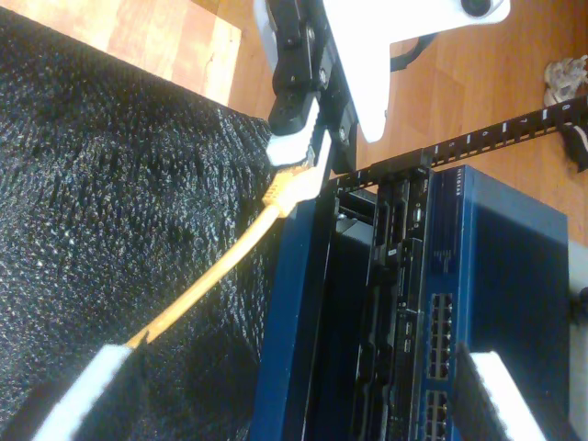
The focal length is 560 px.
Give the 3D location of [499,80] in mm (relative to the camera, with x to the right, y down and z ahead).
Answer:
(900, -627, 2557)

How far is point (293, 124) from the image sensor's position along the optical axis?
24.5 cm

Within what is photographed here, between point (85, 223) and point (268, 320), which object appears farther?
point (268, 320)

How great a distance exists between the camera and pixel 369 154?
1.985 meters

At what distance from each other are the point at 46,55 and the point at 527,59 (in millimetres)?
2624

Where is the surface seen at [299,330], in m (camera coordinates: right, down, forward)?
(-0.002, 0.150, 0.752)

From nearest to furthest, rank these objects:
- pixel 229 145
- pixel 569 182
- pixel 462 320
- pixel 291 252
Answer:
pixel 462 320 < pixel 229 145 < pixel 291 252 < pixel 569 182

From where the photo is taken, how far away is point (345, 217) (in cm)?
81.9

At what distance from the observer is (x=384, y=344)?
620 millimetres

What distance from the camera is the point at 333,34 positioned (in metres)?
0.263

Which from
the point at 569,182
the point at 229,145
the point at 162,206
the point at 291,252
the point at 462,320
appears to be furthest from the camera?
the point at 569,182

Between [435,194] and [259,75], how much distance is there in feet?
4.427

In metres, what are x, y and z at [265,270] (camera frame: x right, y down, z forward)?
(-0.045, 0.066, 0.706)

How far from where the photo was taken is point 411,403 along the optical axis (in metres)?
0.570

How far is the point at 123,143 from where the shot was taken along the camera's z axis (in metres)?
0.609

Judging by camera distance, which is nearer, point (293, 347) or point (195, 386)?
point (195, 386)

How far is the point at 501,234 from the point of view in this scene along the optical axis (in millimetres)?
626

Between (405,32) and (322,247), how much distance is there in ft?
1.629

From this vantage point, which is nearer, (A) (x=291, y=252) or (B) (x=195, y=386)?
(B) (x=195, y=386)

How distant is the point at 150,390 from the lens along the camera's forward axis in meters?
0.599

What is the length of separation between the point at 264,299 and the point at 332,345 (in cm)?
12.5

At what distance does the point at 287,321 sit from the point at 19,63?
43.4cm

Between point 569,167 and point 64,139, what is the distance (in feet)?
9.263
